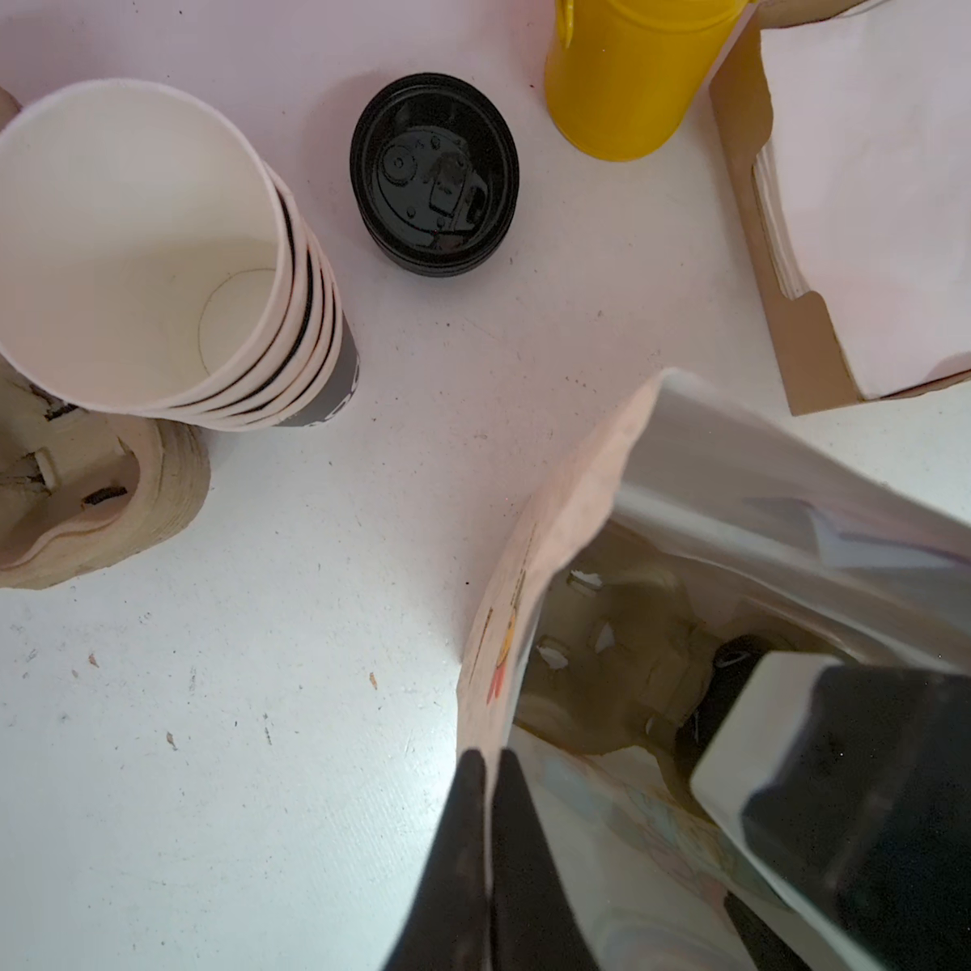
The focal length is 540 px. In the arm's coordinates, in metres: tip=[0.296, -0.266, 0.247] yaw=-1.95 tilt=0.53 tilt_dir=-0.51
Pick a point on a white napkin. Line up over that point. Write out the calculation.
White napkin: pixel (954, 204)
Spot straight below the gripper: (456, 592)
Gap right in the picture ≈ 0.283 m
Gap up in the picture ≈ 0.208 m
Picture right, in the arm's axes = (cos(yaw), sin(yaw)) = (cos(-1.95), sin(-1.95)) = (-0.370, -0.929)
Picture up, in the arm's axes = (-sin(yaw), cos(yaw)) = (0.929, -0.370)
Move = gap right · picture right + gap up · picture up = 0.283 · (-0.370, -0.929) + 0.208 · (0.929, -0.370) = (0.089, -0.340) m
Goal = tip + move = (0.296, -0.266) + (0.089, -0.340) = (0.385, -0.606) m
Distance to move = √(0.089² + (-0.340)²) = 0.351 m
Lined up before moving (within 0.02 m)? 0.351 ≥ 0.02, so no
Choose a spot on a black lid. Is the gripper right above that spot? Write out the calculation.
Black lid: pixel (436, 163)
Spot straight below the gripper: (456, 592)
Gap right in the picture ≈ -0.012 m
Gap up in the picture ≈ 0.229 m
Picture right, in the arm's axes = (cos(yaw), sin(yaw)) = (cos(-1.95), sin(-1.95)) = (-0.370, -0.929)
Picture up, in the arm's axes = (-sin(yaw), cos(yaw)) = (0.929, -0.370)
Move = gap right · picture right + gap up · picture up = -0.012 · (-0.370, -0.929) + 0.229 · (0.929, -0.370) = (0.217, -0.074) m
Goal = tip + move = (0.296, -0.266) + (0.217, -0.074) = (0.513, -0.340) m
Distance to move = √(0.217² + (-0.074)²) = 0.229 m
Lined up (within 0.02 m)? 0.229 ≥ 0.02, so no
